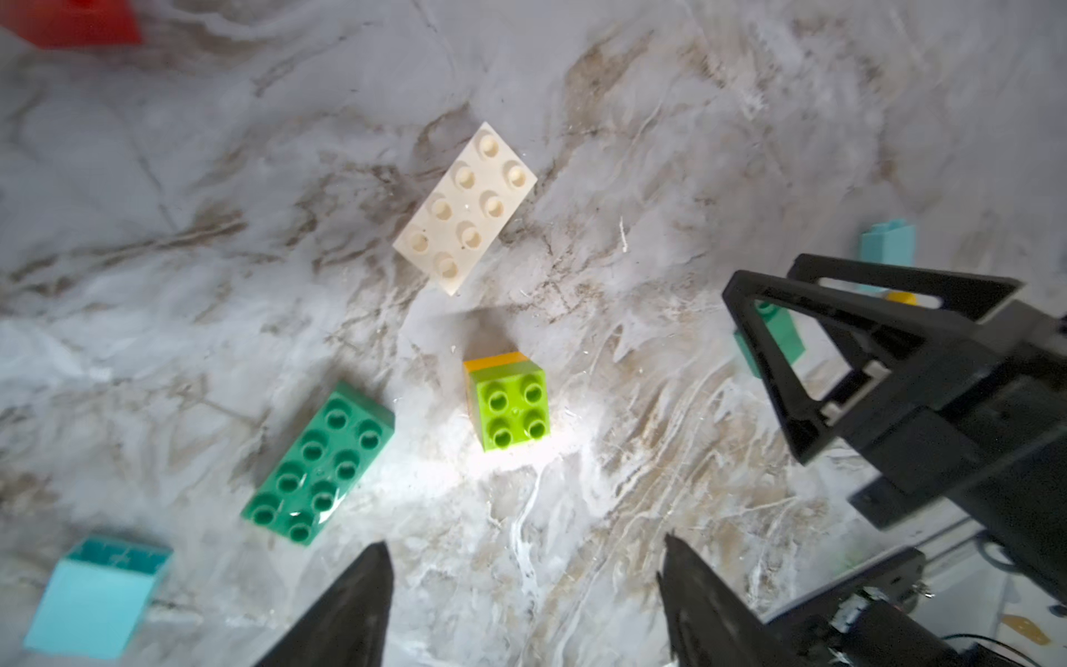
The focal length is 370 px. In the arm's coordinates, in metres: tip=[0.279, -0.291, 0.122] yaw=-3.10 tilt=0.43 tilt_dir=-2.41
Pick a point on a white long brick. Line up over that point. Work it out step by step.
White long brick: pixel (465, 207)
Where the gripper would land: (456, 407)
Offset right in the picture ≈ 0.005 m
Offset up in the picture ≈ 0.091 m
Picture right, in the arm's axes = (cos(yaw), sin(yaw)) = (cos(-3.10), sin(-3.10)) = (-0.999, -0.042)
Picture up, in the arm's axes = (-sin(yaw), cos(yaw)) = (0.042, -0.999)
Move = offset right · picture right + offset up · picture up = 0.005 · (-0.999, -0.042) + 0.091 · (0.042, -0.999) = (-0.001, -0.091) m
Goal = tip + move = (0.279, -0.291) + (-0.001, -0.091) = (0.278, -0.382) m
Length of the move = √((-0.001)² + (-0.091)²) = 0.091 m
Lined up before moving (within 0.02 m)? 0.091 ≥ 0.02, so no
